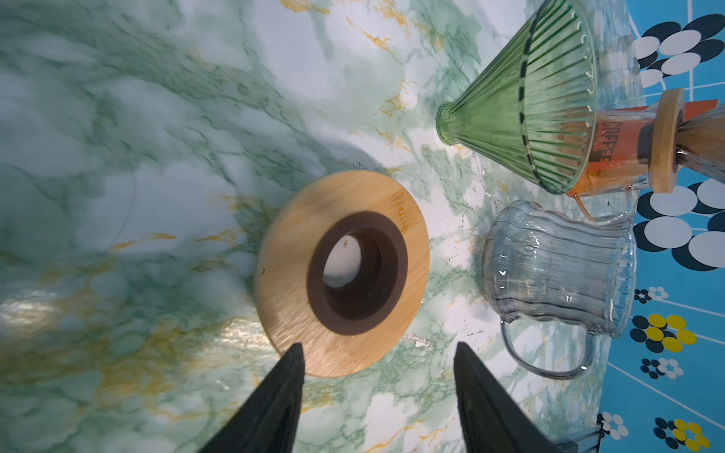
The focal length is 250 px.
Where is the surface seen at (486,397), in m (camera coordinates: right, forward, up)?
(0.029, 0.068, -0.047)

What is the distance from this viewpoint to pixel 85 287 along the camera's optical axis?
9.3cm

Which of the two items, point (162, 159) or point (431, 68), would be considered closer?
point (162, 159)

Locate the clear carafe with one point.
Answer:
(557, 266)

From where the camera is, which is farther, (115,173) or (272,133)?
(272,133)

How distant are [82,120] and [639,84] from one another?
0.869 meters

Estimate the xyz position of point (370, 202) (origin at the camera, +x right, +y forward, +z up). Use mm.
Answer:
(-4, 133, 3)

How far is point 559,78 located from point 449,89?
72mm

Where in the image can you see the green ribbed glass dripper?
(521, 102)

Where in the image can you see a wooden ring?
[298,275]

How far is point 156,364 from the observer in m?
0.107

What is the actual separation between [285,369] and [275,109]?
0.352 ft

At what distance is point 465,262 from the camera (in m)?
0.231

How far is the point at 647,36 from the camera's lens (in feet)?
1.723

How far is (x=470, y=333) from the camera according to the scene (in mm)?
244

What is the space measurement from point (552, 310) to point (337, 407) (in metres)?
0.174

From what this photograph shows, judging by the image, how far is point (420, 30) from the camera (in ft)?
0.583

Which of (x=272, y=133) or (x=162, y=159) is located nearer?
(x=162, y=159)

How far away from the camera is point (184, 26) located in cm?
10.3

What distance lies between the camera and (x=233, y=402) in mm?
126
